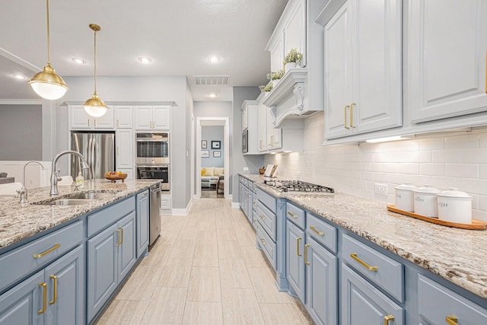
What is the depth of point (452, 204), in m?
1.035
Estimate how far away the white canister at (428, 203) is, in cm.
118.6
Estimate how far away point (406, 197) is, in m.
1.321
